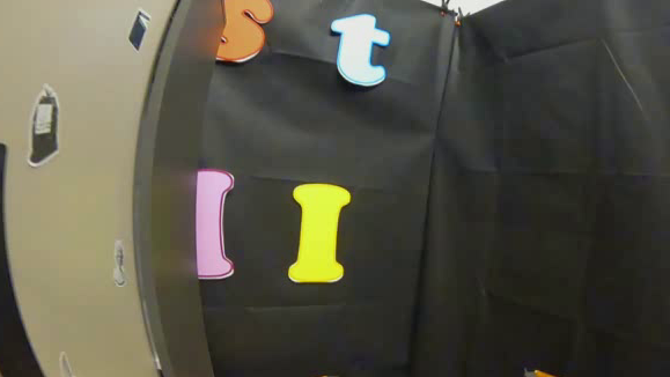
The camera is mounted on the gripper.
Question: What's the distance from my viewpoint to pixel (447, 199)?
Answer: about 1063 mm

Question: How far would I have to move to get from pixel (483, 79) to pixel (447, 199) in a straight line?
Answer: about 431 mm

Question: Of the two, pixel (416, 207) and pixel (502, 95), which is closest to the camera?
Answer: pixel (502, 95)

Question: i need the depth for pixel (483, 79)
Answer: about 998 mm

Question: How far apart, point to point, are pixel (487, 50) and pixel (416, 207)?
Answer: about 599 mm

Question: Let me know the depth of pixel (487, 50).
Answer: about 995 mm

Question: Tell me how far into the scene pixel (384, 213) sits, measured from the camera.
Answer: about 1055 mm

